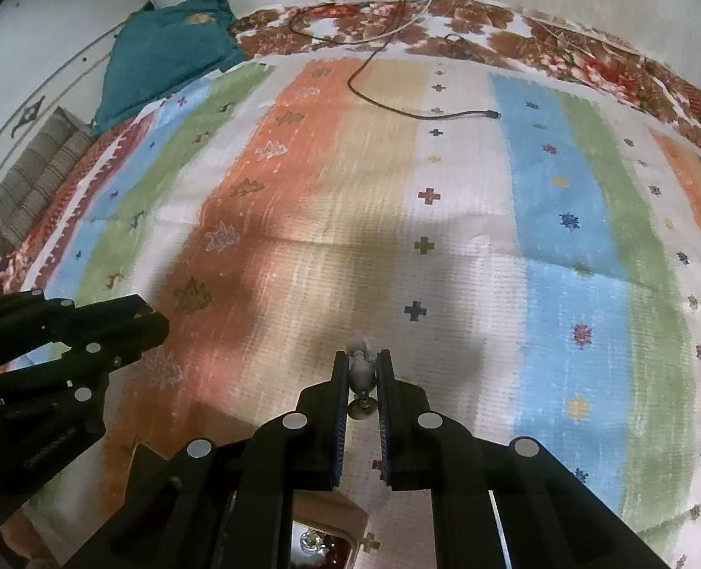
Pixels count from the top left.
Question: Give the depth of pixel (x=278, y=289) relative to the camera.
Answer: about 251 millimeters

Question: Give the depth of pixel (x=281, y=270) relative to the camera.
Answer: about 259 millimeters

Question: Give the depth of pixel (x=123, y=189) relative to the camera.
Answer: about 366 millimeters

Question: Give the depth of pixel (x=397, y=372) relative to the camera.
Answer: about 207 millimeters

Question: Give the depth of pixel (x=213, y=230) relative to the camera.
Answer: about 288 millimeters

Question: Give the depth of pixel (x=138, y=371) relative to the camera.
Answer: about 218 millimeters

